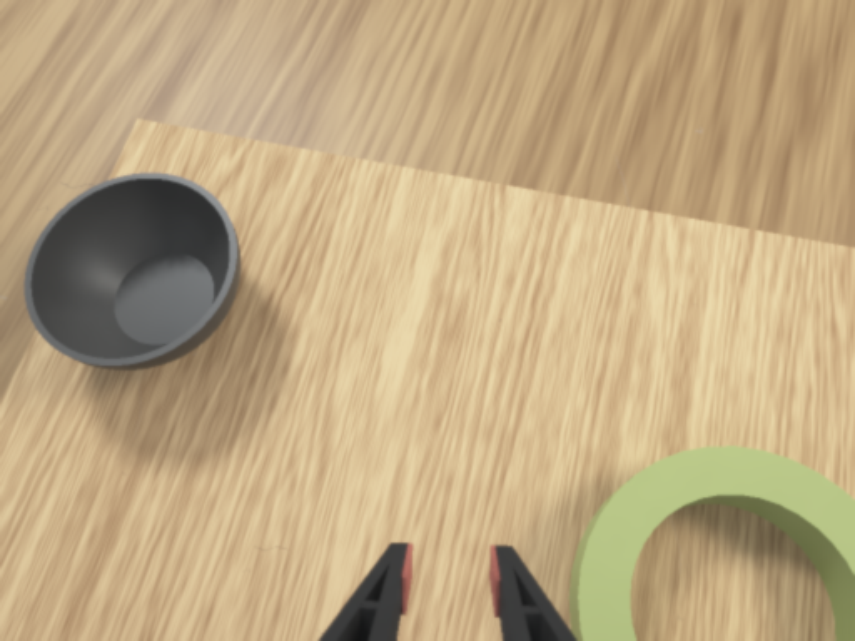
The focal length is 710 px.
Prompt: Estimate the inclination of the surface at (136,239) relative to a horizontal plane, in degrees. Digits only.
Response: 48

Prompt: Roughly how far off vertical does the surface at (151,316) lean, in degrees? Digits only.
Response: 90

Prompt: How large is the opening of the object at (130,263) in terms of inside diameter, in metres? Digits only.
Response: 0.079

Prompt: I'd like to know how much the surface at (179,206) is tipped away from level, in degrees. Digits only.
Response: 66

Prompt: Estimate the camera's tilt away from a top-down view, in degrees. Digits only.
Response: 22

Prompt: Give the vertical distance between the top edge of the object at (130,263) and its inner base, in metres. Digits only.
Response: 0.032

